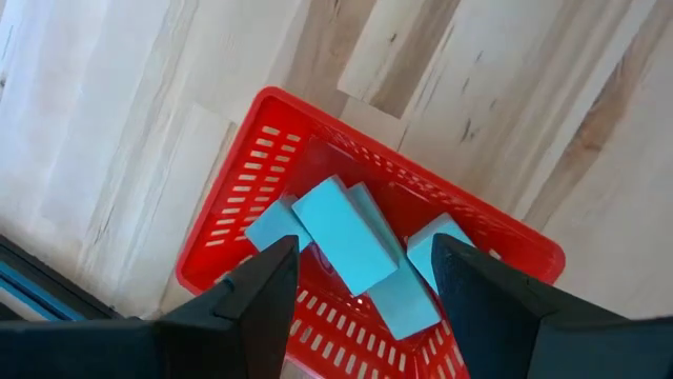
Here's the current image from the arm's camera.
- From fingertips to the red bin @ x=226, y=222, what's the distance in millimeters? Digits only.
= 107
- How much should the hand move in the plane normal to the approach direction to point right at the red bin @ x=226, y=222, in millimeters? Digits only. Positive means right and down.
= -73, 24
